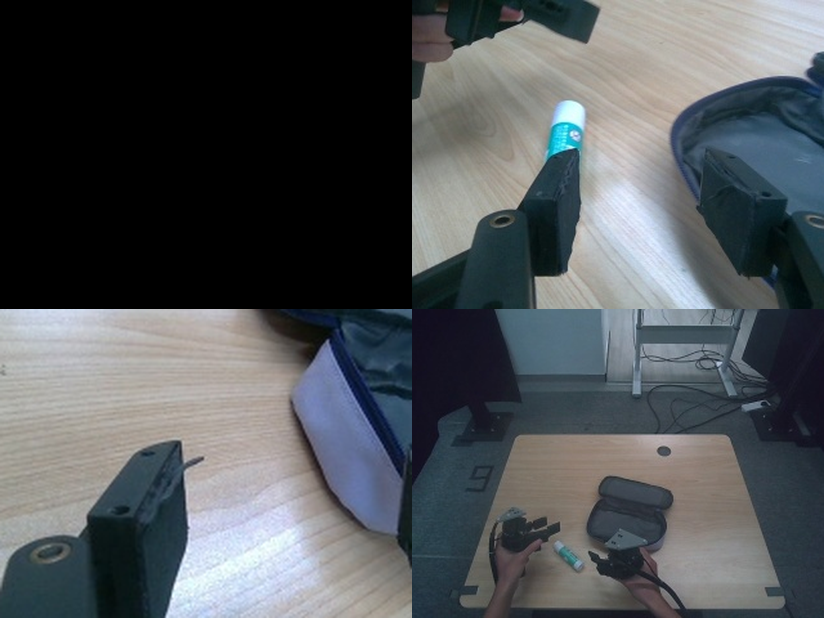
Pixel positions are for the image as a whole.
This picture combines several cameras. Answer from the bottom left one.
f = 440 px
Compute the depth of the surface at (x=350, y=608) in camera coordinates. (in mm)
It's 172 mm away.

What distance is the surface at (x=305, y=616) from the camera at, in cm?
It's about 16.4 cm away.

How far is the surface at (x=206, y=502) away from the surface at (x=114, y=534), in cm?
Close to 10.7 cm.

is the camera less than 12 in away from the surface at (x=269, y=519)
yes

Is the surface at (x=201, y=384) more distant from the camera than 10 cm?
yes

